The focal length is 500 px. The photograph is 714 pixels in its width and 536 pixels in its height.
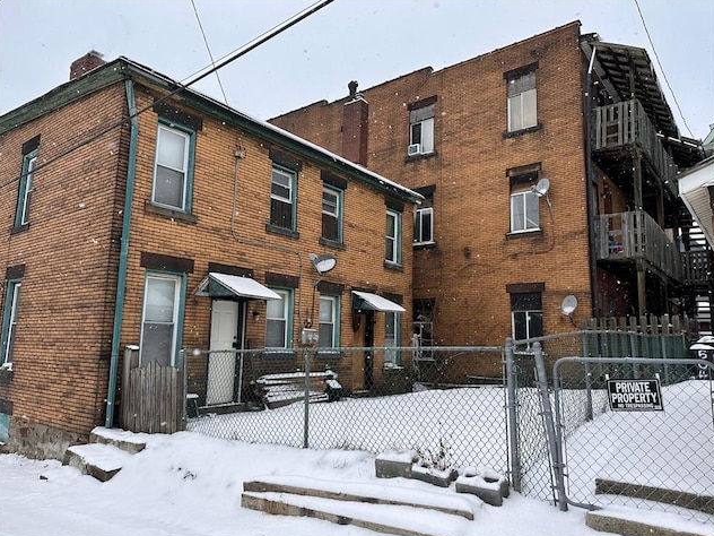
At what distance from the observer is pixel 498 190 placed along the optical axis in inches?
658

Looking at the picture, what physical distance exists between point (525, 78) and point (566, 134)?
2602 mm

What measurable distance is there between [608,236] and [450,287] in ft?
17.0

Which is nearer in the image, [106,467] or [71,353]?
[106,467]

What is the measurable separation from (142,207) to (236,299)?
2.71 meters

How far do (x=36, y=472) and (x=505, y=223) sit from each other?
45.6 ft

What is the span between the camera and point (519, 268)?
1593 centimetres

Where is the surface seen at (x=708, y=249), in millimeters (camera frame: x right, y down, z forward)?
(14006, -740, 19969)

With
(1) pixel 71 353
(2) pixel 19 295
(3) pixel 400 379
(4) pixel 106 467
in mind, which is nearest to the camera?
(4) pixel 106 467

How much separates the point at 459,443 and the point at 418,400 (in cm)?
461

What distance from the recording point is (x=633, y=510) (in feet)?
13.9

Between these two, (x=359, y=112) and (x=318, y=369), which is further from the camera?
(x=359, y=112)

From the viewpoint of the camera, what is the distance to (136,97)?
9289 millimetres

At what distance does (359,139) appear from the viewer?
17.8m

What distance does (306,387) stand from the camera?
680 cm

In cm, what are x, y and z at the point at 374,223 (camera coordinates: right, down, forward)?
(52, -133, 1498)

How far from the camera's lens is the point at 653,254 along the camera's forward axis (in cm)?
1532

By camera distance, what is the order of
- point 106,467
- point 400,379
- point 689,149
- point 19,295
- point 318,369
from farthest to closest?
point 689,149 → point 400,379 → point 318,369 → point 19,295 → point 106,467

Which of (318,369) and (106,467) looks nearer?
(106,467)

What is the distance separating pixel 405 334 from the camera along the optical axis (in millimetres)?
15948

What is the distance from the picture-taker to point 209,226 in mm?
10299

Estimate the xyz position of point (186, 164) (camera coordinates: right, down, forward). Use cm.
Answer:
(-343, -209, 1015)

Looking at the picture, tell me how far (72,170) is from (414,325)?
39.0ft
